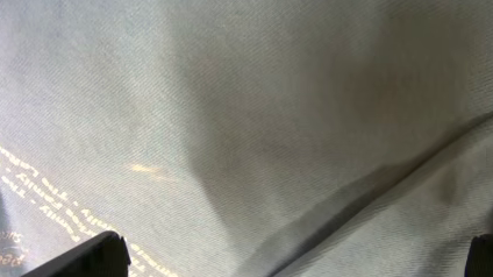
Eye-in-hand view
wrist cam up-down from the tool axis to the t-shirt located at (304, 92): up: 3.3 cm
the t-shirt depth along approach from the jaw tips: 2.8 cm
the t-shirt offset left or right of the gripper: right: 0.2 cm
